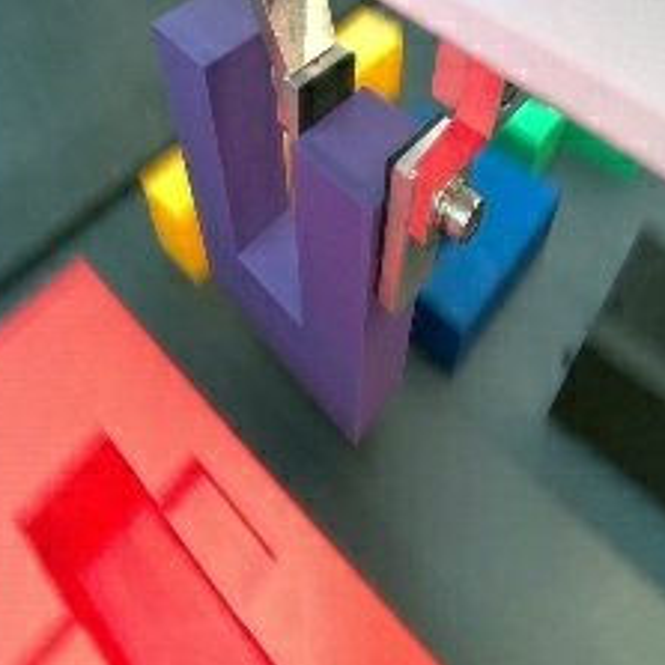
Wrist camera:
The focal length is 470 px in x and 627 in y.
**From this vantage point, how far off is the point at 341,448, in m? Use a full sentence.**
The point at 341,448 is at a depth of 0.223 m.

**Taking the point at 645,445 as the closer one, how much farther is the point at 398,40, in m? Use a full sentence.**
The extra depth of the point at 398,40 over the point at 645,445 is 0.138 m.

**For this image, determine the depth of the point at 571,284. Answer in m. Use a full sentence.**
From the viewpoint of this photo, the point at 571,284 is 0.269 m away.

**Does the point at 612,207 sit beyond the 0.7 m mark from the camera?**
no

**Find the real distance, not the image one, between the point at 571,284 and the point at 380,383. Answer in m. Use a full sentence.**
Measured point to point, the point at 571,284 and the point at 380,383 are 0.145 m apart.

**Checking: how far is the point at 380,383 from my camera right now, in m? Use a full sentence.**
The point at 380,383 has a depth from the camera of 0.192 m.

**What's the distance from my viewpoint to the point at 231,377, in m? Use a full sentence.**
The distance between the camera and the point at 231,377 comes out to 0.243 m.

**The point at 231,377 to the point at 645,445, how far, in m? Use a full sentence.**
Measured in 3D, the distance from the point at 231,377 to the point at 645,445 is 0.192 m.

